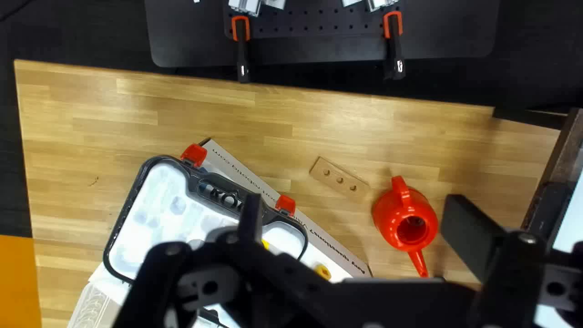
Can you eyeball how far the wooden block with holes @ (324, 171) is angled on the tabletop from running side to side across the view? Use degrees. 31°.
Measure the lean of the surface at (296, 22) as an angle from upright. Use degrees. 86°.
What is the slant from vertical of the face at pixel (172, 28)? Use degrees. 89°.
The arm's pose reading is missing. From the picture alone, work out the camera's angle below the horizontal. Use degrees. 75°.
